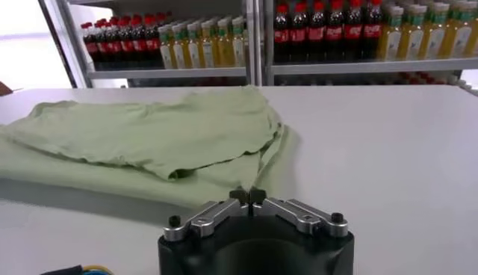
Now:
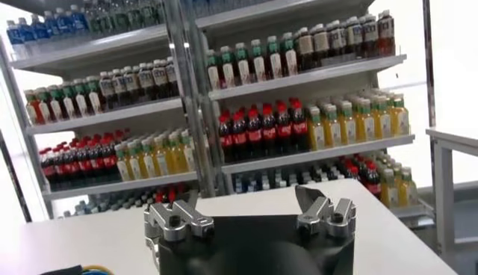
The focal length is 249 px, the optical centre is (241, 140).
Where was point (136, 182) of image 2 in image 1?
[178, 71]
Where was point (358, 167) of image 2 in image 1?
hidden
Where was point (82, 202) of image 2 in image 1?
[123, 86]
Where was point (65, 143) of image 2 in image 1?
[105, 20]
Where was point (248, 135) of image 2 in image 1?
[308, 33]
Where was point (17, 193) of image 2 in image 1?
[65, 66]
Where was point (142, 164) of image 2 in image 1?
[186, 51]
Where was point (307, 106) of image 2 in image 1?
[387, 4]
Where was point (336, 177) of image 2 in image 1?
hidden
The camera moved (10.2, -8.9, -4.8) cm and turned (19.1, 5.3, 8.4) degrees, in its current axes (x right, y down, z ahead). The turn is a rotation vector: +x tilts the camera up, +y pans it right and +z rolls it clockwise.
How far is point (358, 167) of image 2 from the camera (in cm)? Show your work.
Same point in image 1: hidden, so can't triangulate
Depth by eye ≈ 120.9 cm
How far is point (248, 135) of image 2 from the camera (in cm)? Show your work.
Same point in image 1: (308, 33)
Lens distortion: small
Corrected for the turn = (308, 33) rotated by (-19.1, -5.3, -8.4) degrees = (270, 117)
Shift in x = 270 - 248 = 22 px
Pixels from centre = 270 - 241 = 29 px
Depth = (focal length * move right - pixels from centre * move ahead) / shift = (249 * 10.2 - 29 * (-4.8)) / 22 = (2539.8 - (-139.2)) / 22 = 2679 / 22 = 121.8 cm
